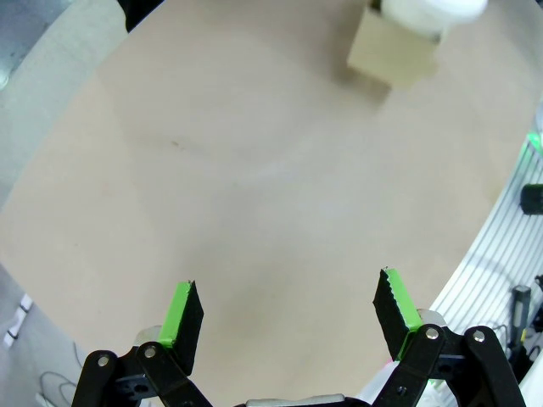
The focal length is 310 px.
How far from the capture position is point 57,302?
358 millimetres

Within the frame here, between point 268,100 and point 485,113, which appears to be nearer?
point 268,100

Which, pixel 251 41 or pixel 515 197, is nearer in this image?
pixel 251 41

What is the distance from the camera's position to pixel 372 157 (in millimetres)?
398

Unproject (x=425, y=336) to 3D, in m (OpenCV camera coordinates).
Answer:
(0.052, 0.043, 0.089)

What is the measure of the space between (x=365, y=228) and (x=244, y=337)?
0.711 ft

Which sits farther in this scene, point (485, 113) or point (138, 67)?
point (485, 113)

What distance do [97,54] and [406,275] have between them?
1.448 meters

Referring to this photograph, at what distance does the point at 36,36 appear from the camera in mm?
1106

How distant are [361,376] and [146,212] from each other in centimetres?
38.6

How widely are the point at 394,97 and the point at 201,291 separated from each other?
1.241ft

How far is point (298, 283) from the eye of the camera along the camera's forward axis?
15.37 inches

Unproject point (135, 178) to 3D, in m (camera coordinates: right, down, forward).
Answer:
(-0.175, -0.038, 0.369)

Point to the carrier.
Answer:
[397,52]

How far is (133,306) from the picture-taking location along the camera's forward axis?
370mm

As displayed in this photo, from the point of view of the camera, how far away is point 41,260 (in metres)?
0.355

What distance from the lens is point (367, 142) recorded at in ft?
1.304

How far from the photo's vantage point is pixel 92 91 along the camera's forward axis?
36.0cm
